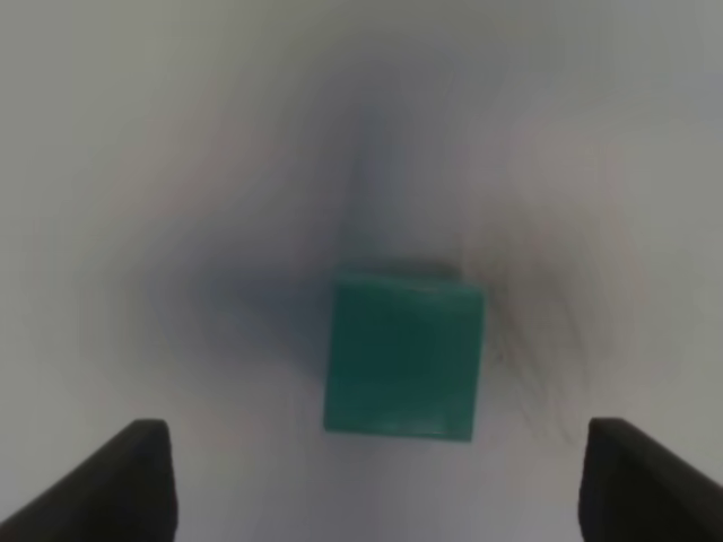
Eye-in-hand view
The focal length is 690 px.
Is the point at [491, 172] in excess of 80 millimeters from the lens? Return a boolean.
true

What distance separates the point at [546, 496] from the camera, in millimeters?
about 211 millimeters

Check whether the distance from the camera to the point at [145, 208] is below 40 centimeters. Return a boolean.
true

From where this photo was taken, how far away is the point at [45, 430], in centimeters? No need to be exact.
about 21 centimeters

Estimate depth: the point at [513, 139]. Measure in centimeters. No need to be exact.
about 20 centimeters

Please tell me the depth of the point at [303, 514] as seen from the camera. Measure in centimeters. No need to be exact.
about 21 centimeters

